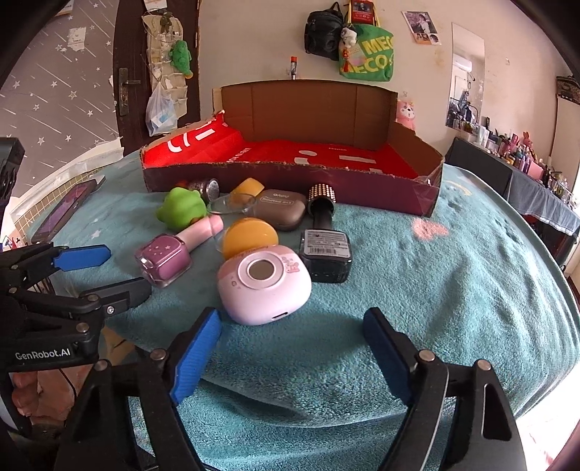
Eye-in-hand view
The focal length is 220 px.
Q1. Give the depth of the point at (243, 89) relative to the camera.
A1. 14.2 inches.

Q2. Measure the point at (185, 371) to the point at (243, 89), straight line.
A2. Just about 19.0 inches.

Q3. The point at (251, 337) is how far from the camera?
A3. 4.3 inches from the camera.

